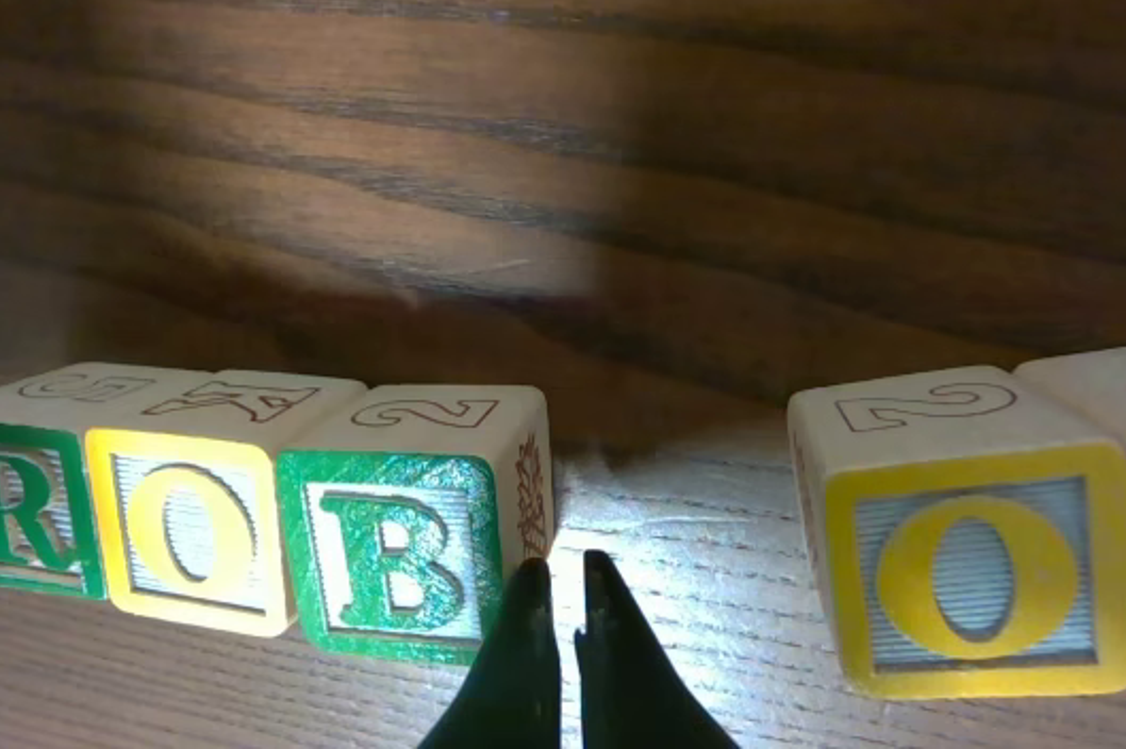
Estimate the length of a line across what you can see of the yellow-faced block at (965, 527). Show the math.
Physical span ≈ 4.0 cm
Edges: (959, 371), (972, 696)
Span in the image = √((972 - 959)² + (696 - 371)²) = 325 px
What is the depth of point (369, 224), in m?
0.110
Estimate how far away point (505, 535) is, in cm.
8.8
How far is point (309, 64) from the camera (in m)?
0.106
